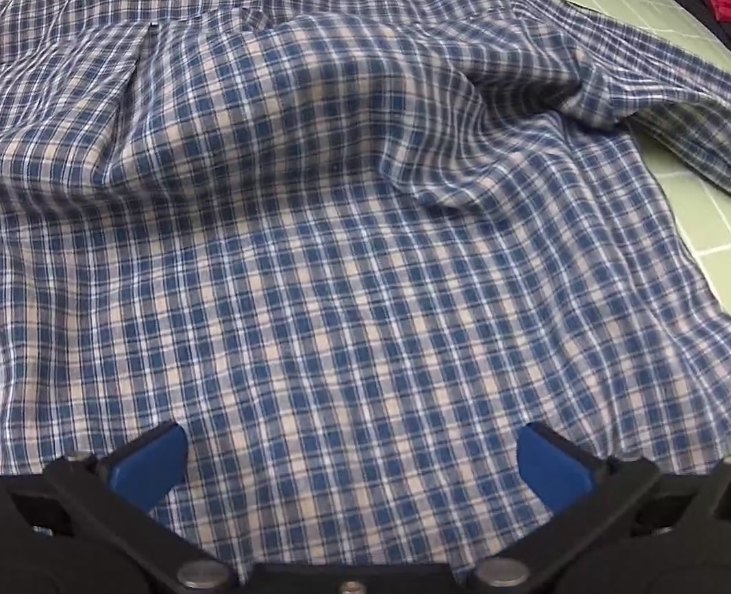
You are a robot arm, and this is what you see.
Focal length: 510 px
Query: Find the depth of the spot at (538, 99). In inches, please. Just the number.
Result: 8.2
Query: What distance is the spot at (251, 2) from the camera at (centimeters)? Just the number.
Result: 22.7
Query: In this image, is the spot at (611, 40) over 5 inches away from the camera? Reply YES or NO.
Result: YES.
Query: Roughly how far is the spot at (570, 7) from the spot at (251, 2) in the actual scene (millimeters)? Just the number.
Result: 198
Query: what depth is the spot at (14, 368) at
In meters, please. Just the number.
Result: 0.132
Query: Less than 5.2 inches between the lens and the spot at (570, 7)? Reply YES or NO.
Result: NO.
